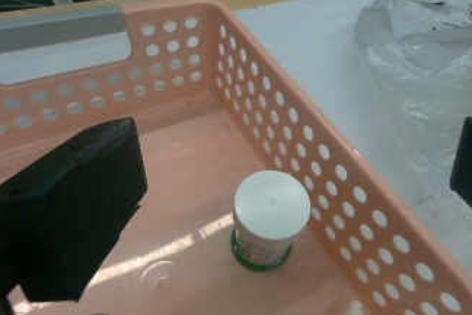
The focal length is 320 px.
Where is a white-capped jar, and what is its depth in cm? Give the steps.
Position in the image: (270, 218)
Opposite edges: (233, 218), (306, 223)
Span in the image = sqrt((306 - 233)^2 + (223 - 218)^2) = 73 px
True span ≈ 3.6 cm
Distance = focal length * true span / span in the image = 320 * 3.6 / 73 = 15.8 cm
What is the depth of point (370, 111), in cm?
29.1
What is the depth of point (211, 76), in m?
0.262
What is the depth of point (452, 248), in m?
0.228
